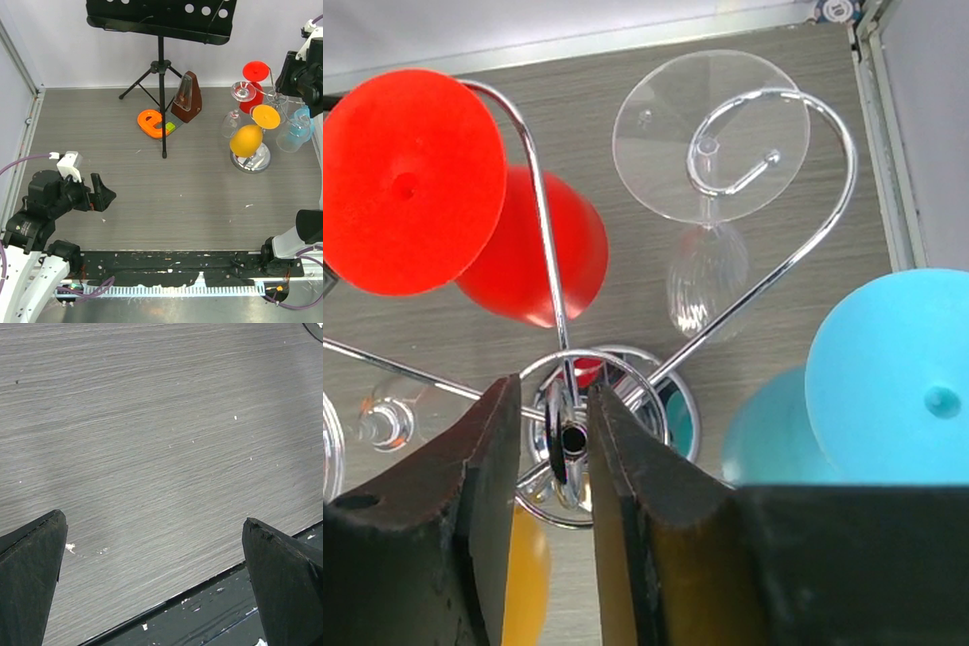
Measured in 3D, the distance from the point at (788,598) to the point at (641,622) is 0.037m.
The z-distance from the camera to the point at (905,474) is 0.171m.
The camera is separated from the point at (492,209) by 0.180m.
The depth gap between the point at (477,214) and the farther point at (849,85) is 0.386m.
